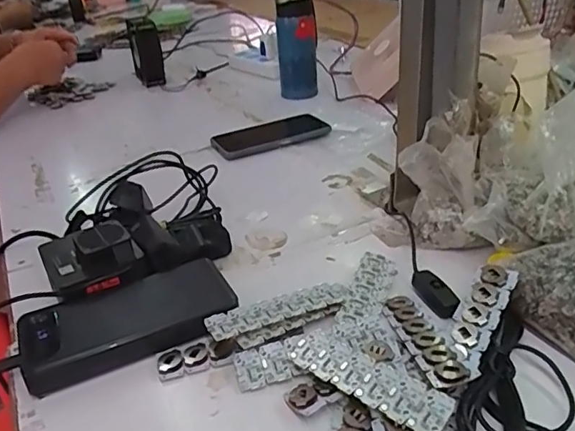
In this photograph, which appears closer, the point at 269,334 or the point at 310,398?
the point at 310,398

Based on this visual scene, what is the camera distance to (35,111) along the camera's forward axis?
1.000 metres

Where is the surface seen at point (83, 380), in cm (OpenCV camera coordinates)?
(-14.2, 11.5, 36.9)

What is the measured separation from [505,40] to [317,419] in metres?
0.420

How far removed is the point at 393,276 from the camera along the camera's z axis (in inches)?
17.57

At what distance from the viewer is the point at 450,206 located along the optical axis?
474mm

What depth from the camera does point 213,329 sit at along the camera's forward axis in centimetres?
37.3

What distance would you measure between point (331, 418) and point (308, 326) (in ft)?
0.259

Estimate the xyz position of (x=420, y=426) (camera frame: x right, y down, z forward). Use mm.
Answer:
(75, 118, 301)

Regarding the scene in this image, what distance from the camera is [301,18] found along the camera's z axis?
0.855m

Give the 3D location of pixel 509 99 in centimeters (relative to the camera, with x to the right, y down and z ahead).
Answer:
(21.5, -11.2, 51.9)

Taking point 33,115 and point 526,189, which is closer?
point 526,189

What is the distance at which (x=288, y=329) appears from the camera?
38.7 cm

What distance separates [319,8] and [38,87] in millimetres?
767

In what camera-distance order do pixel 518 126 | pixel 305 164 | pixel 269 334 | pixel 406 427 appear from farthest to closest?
1. pixel 305 164
2. pixel 518 126
3. pixel 269 334
4. pixel 406 427

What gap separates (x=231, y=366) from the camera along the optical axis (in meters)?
0.370

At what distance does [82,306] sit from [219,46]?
3.684 ft

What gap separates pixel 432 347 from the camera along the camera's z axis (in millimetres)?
355

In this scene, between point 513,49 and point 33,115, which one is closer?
point 513,49

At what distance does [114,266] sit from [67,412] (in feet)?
0.388

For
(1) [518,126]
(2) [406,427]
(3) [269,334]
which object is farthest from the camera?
(1) [518,126]

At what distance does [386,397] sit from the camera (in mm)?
319

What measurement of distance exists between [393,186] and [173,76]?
68.7 centimetres
